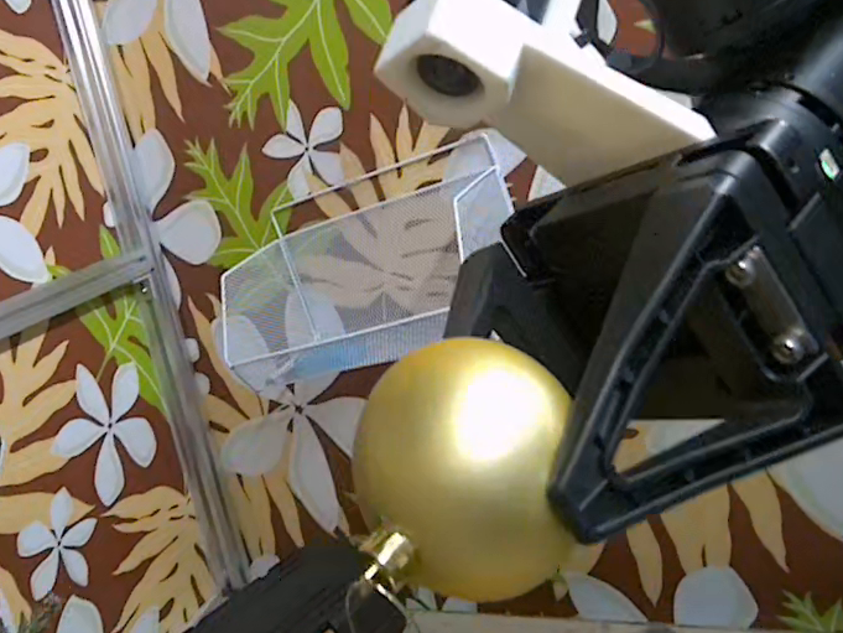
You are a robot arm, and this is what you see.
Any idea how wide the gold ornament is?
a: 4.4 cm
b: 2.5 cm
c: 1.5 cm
a
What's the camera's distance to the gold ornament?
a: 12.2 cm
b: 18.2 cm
b
